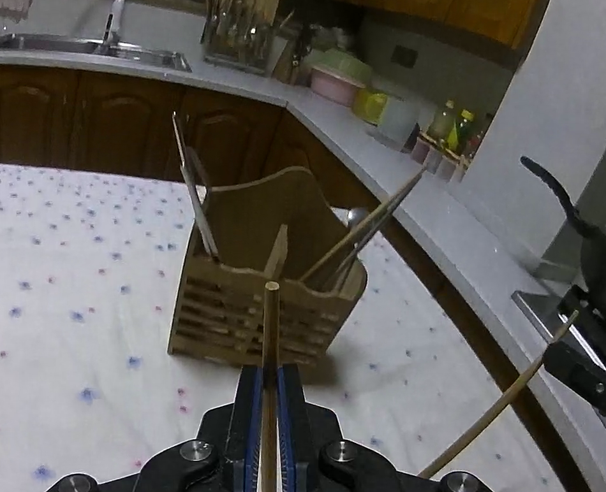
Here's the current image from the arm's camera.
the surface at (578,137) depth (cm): 71
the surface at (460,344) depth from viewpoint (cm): 53
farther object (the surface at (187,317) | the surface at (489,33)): surface at (489,33)
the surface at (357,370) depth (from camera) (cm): 42
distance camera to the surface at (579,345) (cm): 56
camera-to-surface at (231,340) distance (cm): 34
